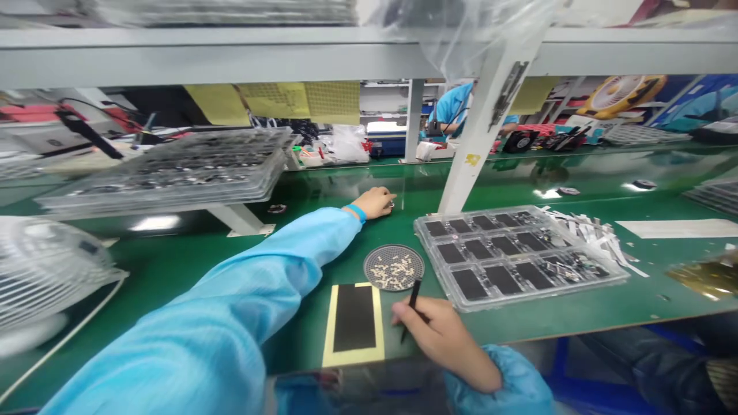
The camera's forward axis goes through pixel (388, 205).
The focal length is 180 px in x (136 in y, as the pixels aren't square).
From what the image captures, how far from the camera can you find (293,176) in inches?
29.45

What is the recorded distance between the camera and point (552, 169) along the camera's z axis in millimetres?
1014

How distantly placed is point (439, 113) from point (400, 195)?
21.06 inches

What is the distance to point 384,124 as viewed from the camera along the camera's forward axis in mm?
836

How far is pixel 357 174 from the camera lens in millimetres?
883

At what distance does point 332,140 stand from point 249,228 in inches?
23.41

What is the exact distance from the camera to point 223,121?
56.4cm

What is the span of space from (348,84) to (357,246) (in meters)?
0.602

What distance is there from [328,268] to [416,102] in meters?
0.701

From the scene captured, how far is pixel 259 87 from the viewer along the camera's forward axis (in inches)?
20.22

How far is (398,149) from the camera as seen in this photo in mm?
780

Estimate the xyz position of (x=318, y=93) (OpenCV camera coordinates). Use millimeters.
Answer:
(-209, -446, 537)

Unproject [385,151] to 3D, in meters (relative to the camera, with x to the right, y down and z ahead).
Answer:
(-0.011, -0.316, 0.790)

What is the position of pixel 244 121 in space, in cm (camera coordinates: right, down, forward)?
(-45.8, -36.0, 57.3)

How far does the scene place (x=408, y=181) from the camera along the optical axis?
35.56 inches

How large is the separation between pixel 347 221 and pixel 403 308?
18.5 cm

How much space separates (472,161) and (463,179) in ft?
0.162

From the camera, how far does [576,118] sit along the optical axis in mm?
914
